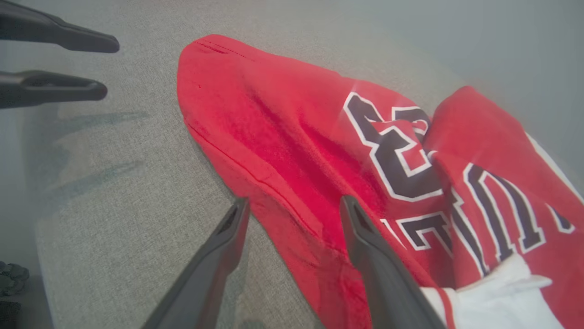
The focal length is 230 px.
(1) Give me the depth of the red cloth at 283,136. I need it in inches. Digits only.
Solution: 5.7
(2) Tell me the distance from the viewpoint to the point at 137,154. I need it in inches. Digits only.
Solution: 6.4
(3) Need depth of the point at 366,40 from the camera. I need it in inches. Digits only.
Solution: 11.7
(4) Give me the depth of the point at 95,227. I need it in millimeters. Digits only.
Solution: 139
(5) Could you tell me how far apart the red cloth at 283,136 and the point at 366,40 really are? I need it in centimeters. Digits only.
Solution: 23.6
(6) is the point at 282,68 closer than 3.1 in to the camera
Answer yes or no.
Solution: no
